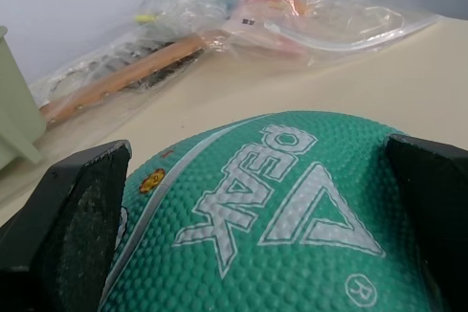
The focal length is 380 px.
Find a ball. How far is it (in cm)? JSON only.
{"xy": [265, 231], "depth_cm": 7.8}
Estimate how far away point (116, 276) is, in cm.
8.3
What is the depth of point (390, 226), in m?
0.09
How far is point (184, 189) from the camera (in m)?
0.10
